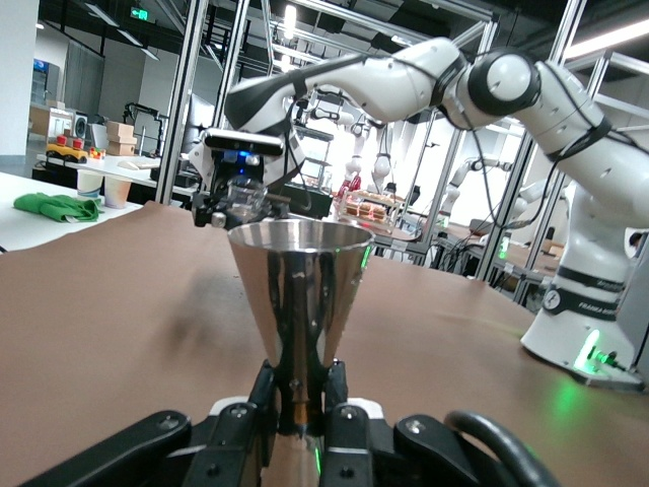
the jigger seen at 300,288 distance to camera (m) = 0.110
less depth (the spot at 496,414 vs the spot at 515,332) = spot at 496,414
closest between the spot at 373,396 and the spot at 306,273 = spot at 306,273
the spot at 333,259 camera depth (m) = 0.109
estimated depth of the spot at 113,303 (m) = 0.546
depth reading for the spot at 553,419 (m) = 0.542
